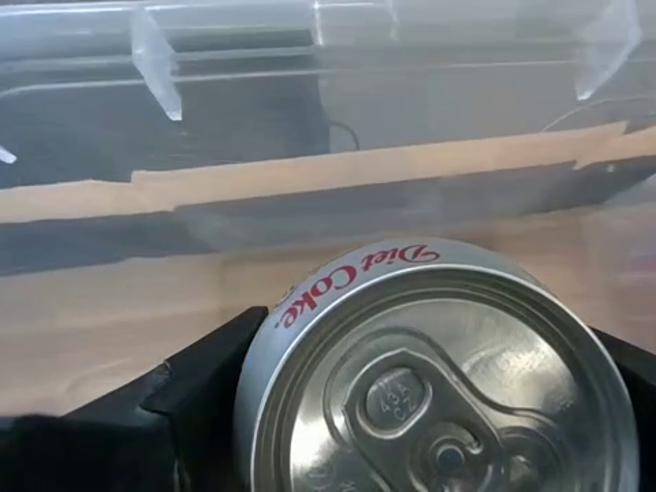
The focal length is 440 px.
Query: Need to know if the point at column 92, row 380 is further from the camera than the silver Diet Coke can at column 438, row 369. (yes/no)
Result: yes
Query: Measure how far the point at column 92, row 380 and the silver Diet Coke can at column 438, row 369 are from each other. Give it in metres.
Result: Looks like 0.19 m.
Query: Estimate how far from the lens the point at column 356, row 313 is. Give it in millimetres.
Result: Depth: 69 mm.
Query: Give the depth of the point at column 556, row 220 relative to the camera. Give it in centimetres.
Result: About 21 cm.
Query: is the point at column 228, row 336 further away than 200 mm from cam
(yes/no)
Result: no
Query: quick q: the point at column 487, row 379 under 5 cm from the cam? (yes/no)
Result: no
